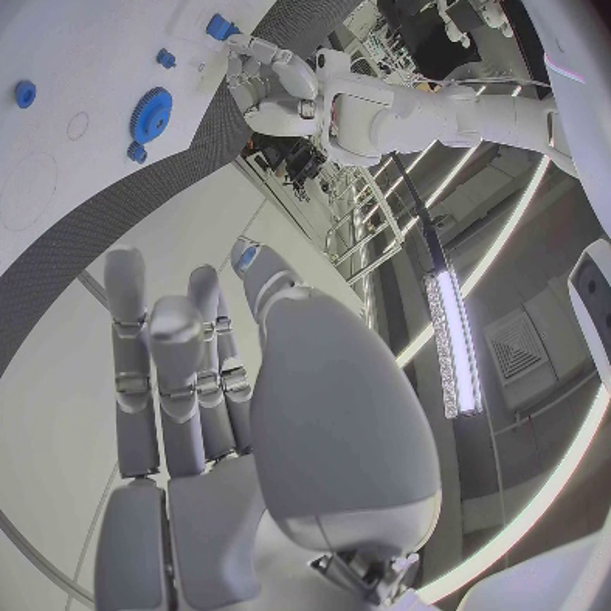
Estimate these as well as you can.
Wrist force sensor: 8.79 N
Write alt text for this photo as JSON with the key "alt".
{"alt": "Wrist camera view of a grey robot hand, with a second robot hand near blue plastic parts on a white table"}

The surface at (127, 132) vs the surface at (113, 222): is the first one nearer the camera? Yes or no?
Yes

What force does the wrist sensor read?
8.79 N

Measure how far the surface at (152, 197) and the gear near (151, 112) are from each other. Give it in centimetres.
The direct distance between the surface at (152, 197) and the gear near (151, 112) works out to 25.5 centimetres.

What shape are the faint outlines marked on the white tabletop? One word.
Circles

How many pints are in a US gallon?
There are 8 pints in a US gallon.

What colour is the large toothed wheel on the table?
The large toothed wheel is blue.

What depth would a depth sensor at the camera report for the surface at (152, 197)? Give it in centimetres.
Measured from the camera, the surface at (152, 197) is 37.0 centimetres away.

